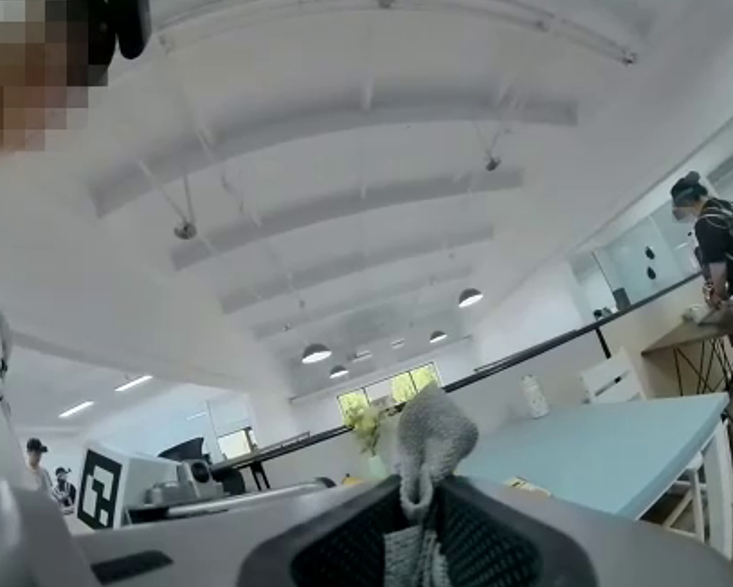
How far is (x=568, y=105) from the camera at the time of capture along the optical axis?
2742 mm

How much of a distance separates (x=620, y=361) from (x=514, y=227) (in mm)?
4701

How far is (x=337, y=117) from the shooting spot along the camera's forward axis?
2.570 meters

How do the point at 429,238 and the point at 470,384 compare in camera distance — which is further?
the point at 429,238

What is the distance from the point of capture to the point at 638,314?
1.184m

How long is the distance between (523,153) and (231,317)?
223.96 inches

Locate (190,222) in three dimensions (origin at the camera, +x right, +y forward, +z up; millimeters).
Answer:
(-1508, 2232, 628)

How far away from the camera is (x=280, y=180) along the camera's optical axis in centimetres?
319.1

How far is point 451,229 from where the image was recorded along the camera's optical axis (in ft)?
16.979

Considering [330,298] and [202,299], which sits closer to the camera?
[202,299]

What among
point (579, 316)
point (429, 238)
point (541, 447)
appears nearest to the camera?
point (541, 447)

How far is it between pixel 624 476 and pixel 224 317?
18.069 ft

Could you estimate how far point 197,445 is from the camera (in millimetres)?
847

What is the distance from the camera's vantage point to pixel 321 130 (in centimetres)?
253.2

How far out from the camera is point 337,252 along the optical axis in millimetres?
4874

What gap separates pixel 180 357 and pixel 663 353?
16.552 ft

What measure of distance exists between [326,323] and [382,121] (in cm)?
481.9

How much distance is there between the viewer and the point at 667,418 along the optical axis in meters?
0.348

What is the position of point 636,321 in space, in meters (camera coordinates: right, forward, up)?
(1.642, 1.165, -0.111)

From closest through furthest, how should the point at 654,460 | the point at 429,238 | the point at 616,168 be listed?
the point at 654,460 < the point at 616,168 < the point at 429,238

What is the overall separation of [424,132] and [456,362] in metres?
5.411

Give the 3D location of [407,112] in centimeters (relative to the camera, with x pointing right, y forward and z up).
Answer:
(35.5, 264.9, 190.9)

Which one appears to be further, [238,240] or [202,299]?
[202,299]
